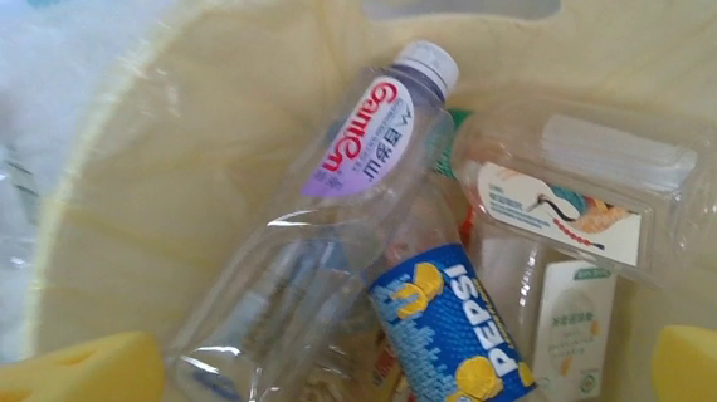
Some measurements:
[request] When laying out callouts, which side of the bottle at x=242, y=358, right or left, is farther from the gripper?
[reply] left
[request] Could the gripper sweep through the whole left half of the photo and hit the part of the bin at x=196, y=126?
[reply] yes
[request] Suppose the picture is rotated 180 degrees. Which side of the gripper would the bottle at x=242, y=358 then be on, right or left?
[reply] right
